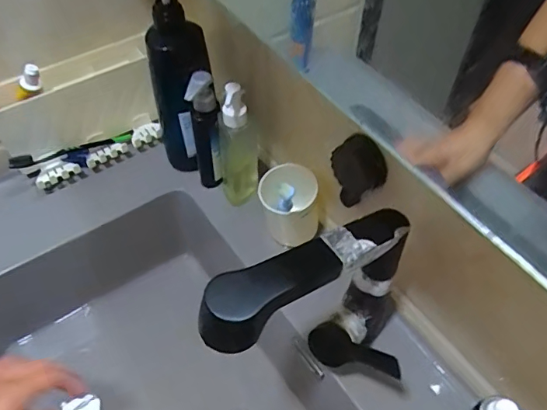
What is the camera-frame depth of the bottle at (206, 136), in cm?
59.4
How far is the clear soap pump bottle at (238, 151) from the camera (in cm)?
58.5
